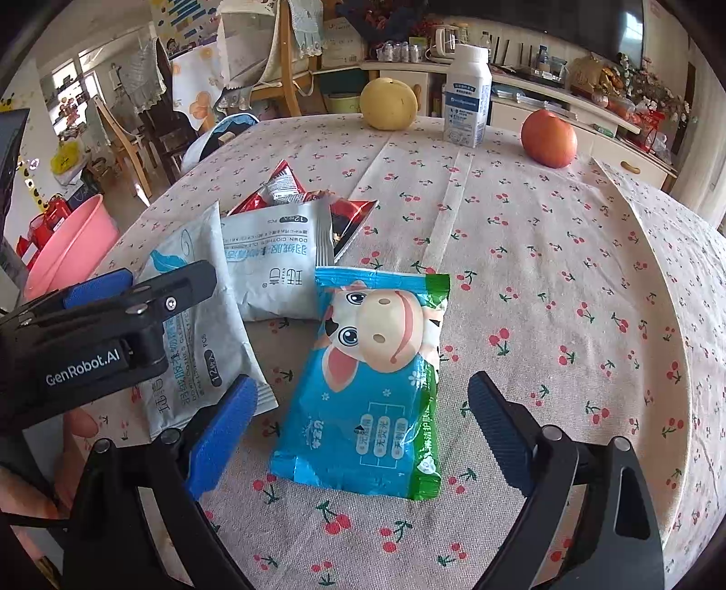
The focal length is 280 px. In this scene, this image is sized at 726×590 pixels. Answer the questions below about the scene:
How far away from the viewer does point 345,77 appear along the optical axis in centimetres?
114.3

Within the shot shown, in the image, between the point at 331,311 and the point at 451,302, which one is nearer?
the point at 331,311

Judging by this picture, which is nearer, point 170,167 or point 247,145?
point 247,145

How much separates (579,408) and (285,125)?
1.771 ft

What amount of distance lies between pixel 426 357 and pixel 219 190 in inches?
11.81

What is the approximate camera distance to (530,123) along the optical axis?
249mm

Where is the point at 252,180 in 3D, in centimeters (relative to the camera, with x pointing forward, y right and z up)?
(28.4, -13.0, 13.9)

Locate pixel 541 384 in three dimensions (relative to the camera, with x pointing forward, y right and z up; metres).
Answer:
(0.126, 0.096, -0.046)

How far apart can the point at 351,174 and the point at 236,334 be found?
20.3 centimetres

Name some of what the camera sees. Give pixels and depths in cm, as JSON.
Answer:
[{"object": "cherry tablecloth", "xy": [567, 271], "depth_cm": 16.9}, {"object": "blue cow wrapper", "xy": [366, 386], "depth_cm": 11.8}]

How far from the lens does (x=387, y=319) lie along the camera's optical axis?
5.14 inches

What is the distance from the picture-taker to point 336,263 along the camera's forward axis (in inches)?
6.96

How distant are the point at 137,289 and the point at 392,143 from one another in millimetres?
322

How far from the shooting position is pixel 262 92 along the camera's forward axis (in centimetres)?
105.5

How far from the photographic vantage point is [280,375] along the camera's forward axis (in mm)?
144

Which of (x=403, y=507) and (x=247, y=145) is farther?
(x=247, y=145)

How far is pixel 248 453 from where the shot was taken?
0.388 feet

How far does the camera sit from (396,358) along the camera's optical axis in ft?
0.401
